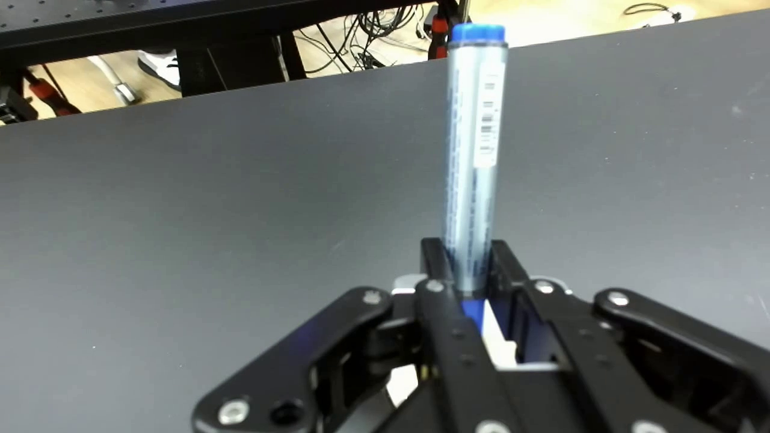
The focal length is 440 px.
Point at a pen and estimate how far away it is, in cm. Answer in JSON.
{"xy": [474, 150], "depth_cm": 14.6}
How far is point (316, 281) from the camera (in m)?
0.317
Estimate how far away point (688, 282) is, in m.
0.305
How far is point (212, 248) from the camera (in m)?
0.334
